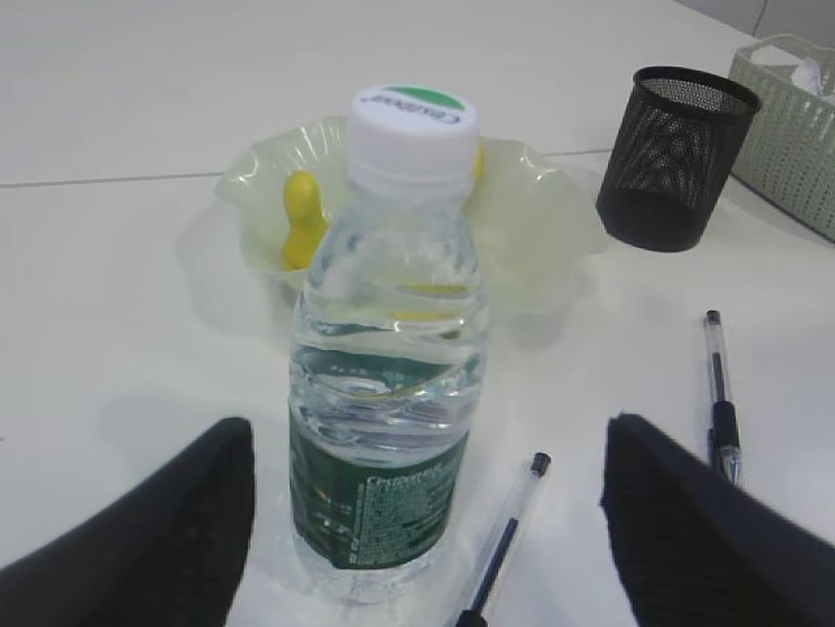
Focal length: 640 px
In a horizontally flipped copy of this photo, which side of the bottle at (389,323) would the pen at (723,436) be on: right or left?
Left
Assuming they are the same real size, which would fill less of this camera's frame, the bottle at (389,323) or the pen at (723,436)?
The pen
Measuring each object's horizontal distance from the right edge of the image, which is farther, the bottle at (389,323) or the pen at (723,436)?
The bottle
